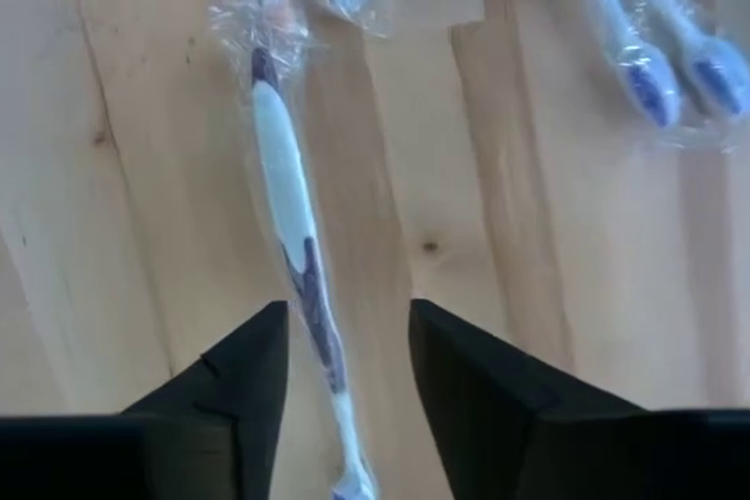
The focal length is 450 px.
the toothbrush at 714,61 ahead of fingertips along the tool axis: 0.070 m
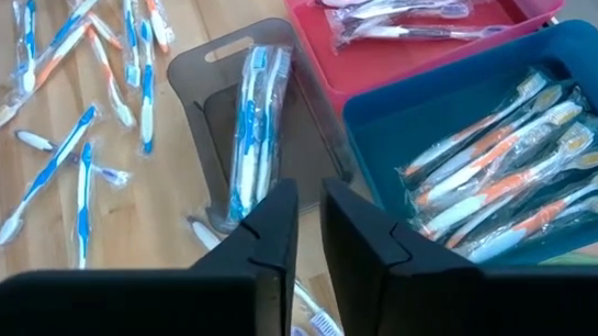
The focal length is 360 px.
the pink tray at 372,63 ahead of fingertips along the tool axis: 0.330 m
